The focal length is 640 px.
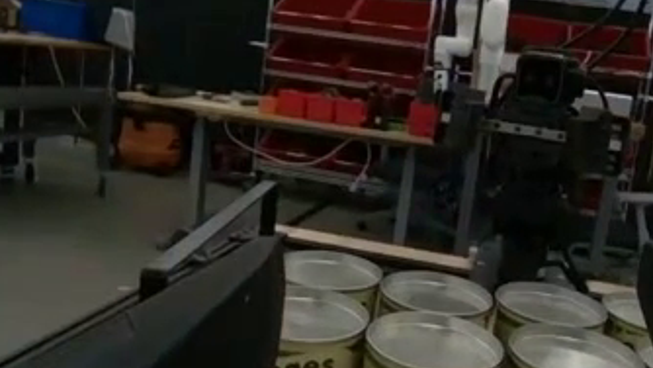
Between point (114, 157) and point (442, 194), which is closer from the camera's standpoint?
point (442, 194)

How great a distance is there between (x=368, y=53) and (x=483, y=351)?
3841mm

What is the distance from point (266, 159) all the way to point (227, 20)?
44.95 inches

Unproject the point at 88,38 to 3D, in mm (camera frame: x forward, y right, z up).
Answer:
(3793, -1326, 831)

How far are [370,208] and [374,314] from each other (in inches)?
142.23

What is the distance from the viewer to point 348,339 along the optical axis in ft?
1.026

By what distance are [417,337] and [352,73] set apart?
377.2cm

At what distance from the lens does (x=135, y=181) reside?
210.91 inches

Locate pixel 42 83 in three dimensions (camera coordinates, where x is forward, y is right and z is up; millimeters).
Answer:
(3956, -1640, 595)

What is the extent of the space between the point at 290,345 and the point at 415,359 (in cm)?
5.9

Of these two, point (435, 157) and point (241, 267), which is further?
point (435, 157)

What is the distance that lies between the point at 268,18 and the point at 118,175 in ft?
6.733

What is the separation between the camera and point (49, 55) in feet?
12.782

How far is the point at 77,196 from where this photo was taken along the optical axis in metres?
4.778

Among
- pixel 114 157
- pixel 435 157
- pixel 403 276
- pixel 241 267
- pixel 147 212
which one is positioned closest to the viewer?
pixel 241 267

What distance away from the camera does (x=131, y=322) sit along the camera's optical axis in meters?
0.076

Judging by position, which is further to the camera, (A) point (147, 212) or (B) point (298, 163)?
(A) point (147, 212)

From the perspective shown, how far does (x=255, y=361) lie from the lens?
93 millimetres

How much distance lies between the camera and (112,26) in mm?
3832

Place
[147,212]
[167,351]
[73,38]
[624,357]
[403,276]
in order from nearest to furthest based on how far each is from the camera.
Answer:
1. [167,351]
2. [624,357]
3. [403,276]
4. [73,38]
5. [147,212]

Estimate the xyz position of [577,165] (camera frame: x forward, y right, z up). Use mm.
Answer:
(538, 224, 16)

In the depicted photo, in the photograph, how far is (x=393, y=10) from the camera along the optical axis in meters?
3.978

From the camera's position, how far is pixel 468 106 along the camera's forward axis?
584 mm
